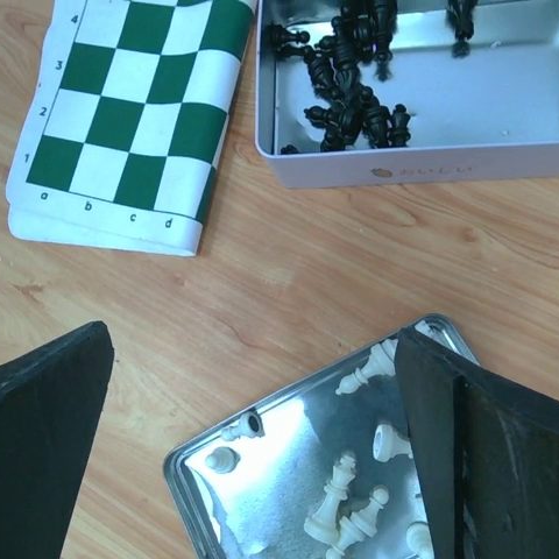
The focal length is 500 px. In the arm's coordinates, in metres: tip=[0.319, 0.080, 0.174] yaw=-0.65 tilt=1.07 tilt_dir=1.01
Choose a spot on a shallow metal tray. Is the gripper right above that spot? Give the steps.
Shallow metal tray: pixel (246, 507)
Spot straight below the gripper: (311, 354)
Error right in the image ~ -0.041 m
Error up in the image ~ -0.089 m
Image right, in the arm's axes = (cos(yaw), sin(yaw)) = (cos(-0.65), sin(-0.65)) = (0.796, -0.605)
Image up, in the arm's axes = (-sin(yaw), cos(yaw)) = (0.605, 0.796)
Move = error right * image right + error up * image up = -0.041 * (0.796, -0.605) + (-0.089) * (0.605, 0.796) = (-0.086, -0.046) m
New position = tip + move = (0.319, 0.080) + (-0.086, -0.046) = (0.233, 0.034) m
Distance to move = sqrt((-0.086)**2 + (-0.046)**2) = 0.098 m
Lined up (within 0.02 m)? 0.098 >= 0.02, so no
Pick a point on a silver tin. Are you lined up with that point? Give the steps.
Silver tin: pixel (521, 107)
Spot straight below the gripper: (311, 354)
Error right in the image ~ 0.132 m
Error up in the image ~ 0.145 m
Image right, in the arm's axes = (cos(yaw), sin(yaw)) = (cos(-0.65), sin(-0.65)) = (0.796, -0.605)
Image up, in the arm's axes = (-sin(yaw), cos(yaw)) = (0.605, 0.796)
Move = error right * image right + error up * image up = 0.132 * (0.796, -0.605) + 0.145 * (0.605, 0.796) = (0.193, 0.036) m
New position = tip + move = (0.319, 0.080) + (0.193, 0.036) = (0.512, 0.116) m
Distance to move = sqrt(0.193**2 + 0.036**2) = 0.196 m
Lined up (within 0.02 m)? 0.196 >= 0.02, so no
